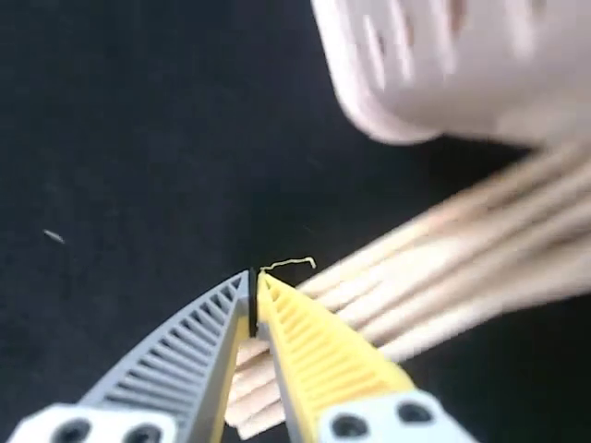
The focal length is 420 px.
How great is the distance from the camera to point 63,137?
11.6 cm

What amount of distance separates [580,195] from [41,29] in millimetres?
154

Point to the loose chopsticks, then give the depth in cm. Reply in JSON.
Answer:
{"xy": [434, 263], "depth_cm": 12.3}

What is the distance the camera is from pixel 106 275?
0.125 metres

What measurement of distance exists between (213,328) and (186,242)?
0.031 meters

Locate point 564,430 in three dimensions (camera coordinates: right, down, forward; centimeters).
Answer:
(9.3, 7.1, 13.8)

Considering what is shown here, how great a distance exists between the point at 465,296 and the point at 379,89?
0.066m

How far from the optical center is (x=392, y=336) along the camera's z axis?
0.129 meters

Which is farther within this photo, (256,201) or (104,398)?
(256,201)

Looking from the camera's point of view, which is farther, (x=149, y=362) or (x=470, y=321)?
(x=470, y=321)

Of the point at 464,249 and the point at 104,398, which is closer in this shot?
the point at 104,398

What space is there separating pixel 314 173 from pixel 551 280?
0.252 ft

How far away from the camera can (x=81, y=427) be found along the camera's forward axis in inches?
2.76

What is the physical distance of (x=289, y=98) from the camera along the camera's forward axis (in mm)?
114

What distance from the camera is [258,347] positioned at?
0.125 m

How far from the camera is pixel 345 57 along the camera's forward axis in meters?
0.112

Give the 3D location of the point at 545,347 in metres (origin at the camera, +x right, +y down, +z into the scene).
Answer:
(0.081, 0.041, 0.132)

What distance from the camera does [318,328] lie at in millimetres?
104
